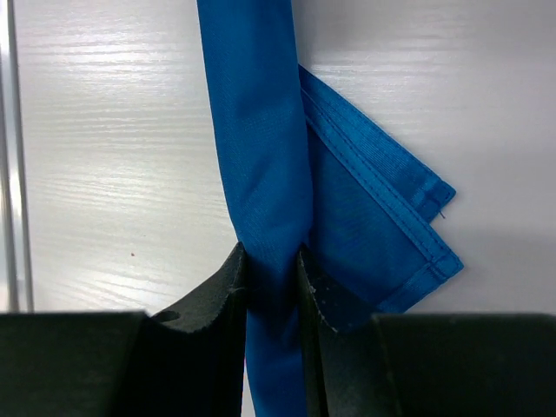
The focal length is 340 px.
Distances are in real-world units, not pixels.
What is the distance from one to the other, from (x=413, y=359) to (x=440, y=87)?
119 millimetres

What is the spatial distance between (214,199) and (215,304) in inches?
3.42

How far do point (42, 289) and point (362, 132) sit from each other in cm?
23.3

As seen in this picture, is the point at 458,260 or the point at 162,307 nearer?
the point at 458,260

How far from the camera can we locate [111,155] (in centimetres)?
19.0

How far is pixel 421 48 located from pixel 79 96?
0.181 metres

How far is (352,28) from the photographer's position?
133 mm

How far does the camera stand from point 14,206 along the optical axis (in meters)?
0.228

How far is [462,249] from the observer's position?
12.9 cm

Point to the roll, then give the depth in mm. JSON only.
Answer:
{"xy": [261, 156], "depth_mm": 127}

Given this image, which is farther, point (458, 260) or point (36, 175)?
point (36, 175)

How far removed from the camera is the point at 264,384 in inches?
5.49

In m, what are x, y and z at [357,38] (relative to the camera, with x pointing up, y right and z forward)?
(0.067, 0.032, 0.133)

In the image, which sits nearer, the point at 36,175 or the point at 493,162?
the point at 493,162

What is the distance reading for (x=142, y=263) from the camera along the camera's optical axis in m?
0.192

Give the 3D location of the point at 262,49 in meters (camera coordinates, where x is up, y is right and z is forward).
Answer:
(0.059, -0.005, 0.125)

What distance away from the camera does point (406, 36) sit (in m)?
0.126

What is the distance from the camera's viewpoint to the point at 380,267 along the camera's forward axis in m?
0.134
